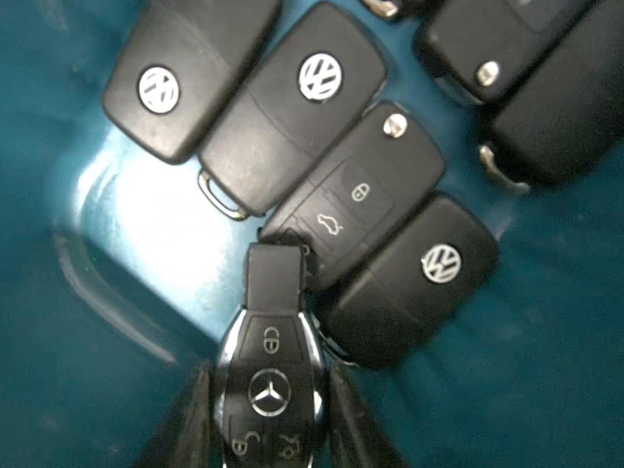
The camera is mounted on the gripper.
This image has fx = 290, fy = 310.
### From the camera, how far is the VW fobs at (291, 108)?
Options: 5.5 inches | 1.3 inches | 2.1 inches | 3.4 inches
3.4 inches

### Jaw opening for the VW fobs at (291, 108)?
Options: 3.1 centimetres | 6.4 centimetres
3.1 centimetres

